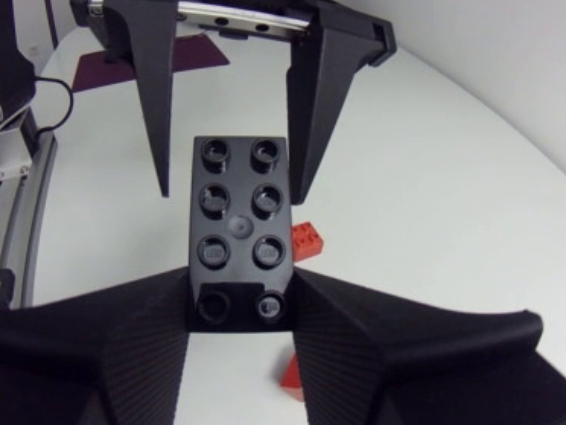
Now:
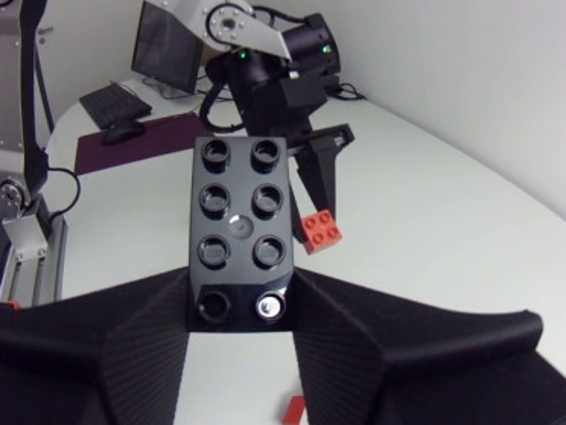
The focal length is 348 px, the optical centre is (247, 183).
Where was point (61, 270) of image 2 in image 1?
[45, 191]
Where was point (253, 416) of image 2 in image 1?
[250, 378]
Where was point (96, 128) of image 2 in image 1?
[100, 47]
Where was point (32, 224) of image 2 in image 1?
[16, 140]
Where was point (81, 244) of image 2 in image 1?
[71, 166]
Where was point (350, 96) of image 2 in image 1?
hidden
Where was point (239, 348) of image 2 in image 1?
hidden
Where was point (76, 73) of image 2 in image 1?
out of view
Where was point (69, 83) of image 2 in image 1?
hidden
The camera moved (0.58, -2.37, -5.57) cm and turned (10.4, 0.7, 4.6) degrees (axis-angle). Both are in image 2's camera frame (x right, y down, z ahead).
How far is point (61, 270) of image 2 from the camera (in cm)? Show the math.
Match in image 1: (45, 191)
Lens distortion: too large to triangulate
Depth by eye ≈ 44.8 cm
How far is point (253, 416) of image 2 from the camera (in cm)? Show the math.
Match in image 1: (250, 378)
Lens distortion: too large to triangulate
Depth by eye ≈ 27.9 cm
